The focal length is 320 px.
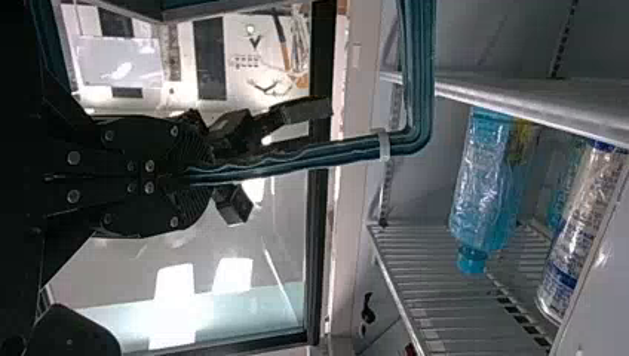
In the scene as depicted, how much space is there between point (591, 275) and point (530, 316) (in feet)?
1.333

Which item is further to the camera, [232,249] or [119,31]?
[232,249]

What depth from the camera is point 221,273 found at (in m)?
0.668

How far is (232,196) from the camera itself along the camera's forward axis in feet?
1.517

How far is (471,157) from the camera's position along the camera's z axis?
33.4 cm

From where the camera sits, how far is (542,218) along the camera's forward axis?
631 mm

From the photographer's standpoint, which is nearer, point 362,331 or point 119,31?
point 119,31

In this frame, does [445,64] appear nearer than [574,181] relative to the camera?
No

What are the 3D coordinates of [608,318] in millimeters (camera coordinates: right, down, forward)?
(95, 46, 103)

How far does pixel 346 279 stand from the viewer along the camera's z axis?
2.216 ft

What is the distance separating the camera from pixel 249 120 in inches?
16.07

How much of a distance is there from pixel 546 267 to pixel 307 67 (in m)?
0.448

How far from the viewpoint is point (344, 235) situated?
0.639 meters

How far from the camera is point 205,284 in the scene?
26.46 inches

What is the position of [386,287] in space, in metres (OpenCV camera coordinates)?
(0.151, 0.233, 0.677)

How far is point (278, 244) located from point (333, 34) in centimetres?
40.7

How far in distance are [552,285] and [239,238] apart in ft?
1.733

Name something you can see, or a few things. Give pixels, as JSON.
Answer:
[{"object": "basket handle", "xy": [327, 153]}]
